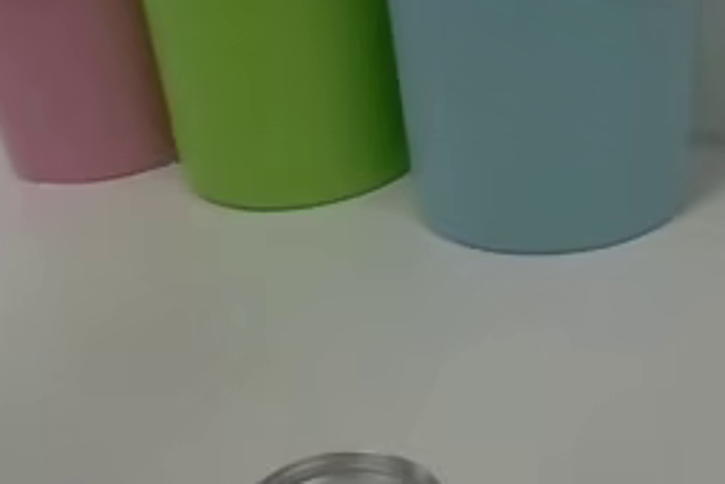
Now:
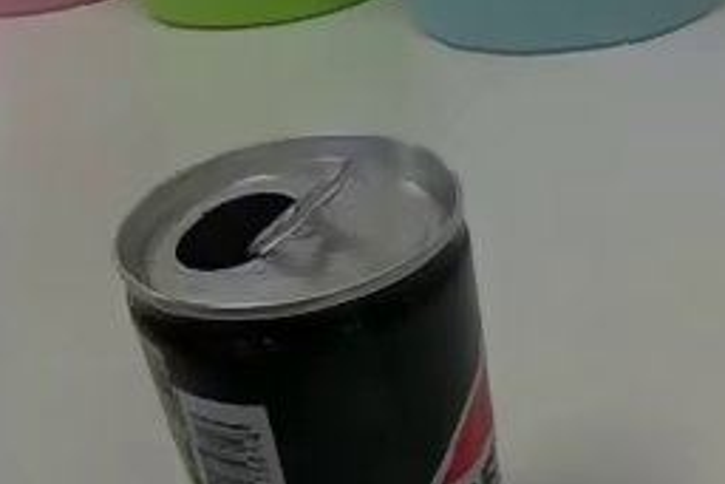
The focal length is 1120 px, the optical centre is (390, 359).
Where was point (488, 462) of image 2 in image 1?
out of view
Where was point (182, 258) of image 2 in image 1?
out of view
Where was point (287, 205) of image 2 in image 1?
out of view
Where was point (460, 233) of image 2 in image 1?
out of view
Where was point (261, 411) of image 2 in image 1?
out of view
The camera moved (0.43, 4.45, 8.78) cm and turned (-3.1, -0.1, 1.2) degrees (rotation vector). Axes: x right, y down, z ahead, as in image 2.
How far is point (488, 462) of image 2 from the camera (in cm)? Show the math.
Same point in image 1: out of view, so can't triangulate
Depth by eye ~ 18.1 cm
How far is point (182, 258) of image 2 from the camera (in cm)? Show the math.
Same point in image 1: out of view, so can't triangulate
Depth by eye ~ 16.2 cm
